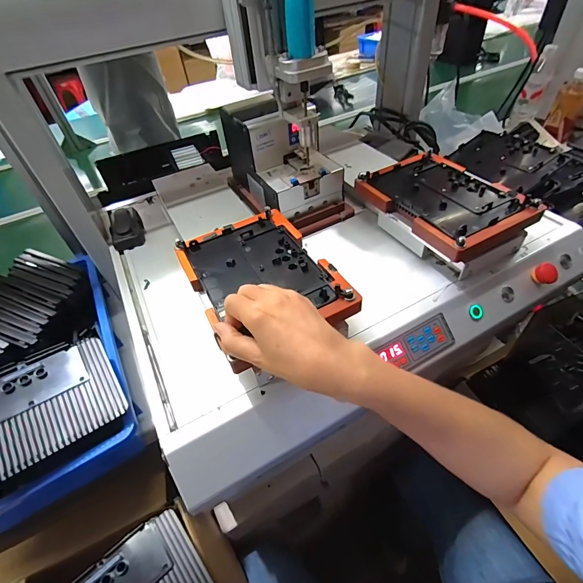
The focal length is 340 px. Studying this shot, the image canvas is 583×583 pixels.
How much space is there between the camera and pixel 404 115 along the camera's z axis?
0.72 m

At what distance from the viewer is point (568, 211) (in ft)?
2.47

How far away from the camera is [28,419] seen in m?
0.42

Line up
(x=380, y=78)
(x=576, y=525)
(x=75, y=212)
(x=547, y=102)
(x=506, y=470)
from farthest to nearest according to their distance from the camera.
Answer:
(x=547, y=102)
(x=380, y=78)
(x=75, y=212)
(x=506, y=470)
(x=576, y=525)

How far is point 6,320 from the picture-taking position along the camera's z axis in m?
0.53

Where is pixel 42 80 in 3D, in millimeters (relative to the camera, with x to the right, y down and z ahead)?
(-820, -695, 1114)

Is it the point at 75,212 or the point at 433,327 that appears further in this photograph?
the point at 75,212

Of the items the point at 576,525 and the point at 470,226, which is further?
the point at 470,226

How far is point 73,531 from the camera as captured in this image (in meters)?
0.54

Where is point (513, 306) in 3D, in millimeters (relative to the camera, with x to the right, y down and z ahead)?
(303, 20, 463)

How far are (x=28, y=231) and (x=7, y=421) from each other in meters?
0.73

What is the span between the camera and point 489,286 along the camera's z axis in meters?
0.46

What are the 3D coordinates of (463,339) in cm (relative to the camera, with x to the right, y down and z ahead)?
(22.2, 6.1, 43.7)

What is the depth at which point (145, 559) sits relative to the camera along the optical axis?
0.42 m

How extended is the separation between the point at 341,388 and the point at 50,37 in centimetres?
53.5

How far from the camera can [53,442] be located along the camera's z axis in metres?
0.42

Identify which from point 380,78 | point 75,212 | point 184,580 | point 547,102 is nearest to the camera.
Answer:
point 184,580

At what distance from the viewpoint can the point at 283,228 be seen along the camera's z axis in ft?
1.55

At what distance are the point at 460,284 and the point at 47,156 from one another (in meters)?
0.59

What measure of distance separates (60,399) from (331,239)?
0.45 metres

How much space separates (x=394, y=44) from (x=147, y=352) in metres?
0.72

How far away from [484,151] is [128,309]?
2.335 feet

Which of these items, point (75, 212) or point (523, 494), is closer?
point (523, 494)
